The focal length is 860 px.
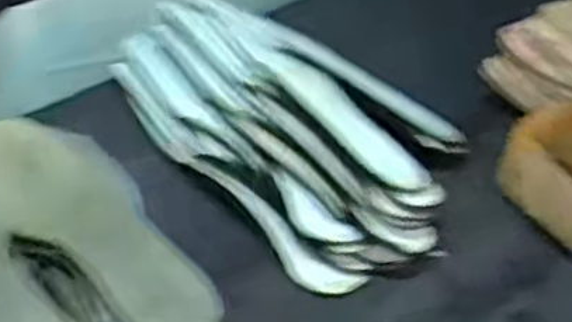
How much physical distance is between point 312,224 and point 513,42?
0.886 ft

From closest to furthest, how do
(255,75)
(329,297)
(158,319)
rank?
(158,319)
(329,297)
(255,75)

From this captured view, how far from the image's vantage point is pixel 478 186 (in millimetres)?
686

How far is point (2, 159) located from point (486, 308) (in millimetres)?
376

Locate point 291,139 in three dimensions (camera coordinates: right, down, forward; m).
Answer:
(0.004, -0.016, 0.665)

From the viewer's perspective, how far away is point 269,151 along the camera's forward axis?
2.196 ft

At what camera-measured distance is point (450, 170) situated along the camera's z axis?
68.8cm

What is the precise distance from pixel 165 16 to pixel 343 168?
8.94 inches

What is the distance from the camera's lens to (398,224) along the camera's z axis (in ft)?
2.08

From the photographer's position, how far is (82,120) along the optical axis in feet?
2.65

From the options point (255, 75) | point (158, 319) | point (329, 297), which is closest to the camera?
point (158, 319)

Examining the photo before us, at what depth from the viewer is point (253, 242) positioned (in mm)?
674

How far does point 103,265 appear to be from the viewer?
561 mm

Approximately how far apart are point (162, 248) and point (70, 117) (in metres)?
0.29

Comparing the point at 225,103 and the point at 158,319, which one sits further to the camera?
the point at 225,103

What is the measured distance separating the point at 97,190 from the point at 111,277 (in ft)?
0.25

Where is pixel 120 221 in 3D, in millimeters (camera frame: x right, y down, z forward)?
(-114, 42, 584)

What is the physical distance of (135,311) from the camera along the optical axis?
0.54 m

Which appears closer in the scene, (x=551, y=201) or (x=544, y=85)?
(x=551, y=201)

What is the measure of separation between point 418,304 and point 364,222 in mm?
75

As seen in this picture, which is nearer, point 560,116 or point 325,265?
point 325,265

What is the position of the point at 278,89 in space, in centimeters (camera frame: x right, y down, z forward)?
(-0.6, -5.6, 68.4)

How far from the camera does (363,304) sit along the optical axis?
0.63m
